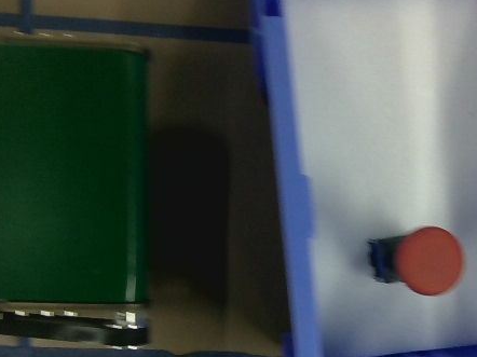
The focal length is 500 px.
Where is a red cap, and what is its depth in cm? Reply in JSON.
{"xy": [430, 259], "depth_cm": 30.2}
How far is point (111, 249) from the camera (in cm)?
30.1
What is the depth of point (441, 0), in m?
0.351
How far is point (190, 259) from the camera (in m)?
0.375
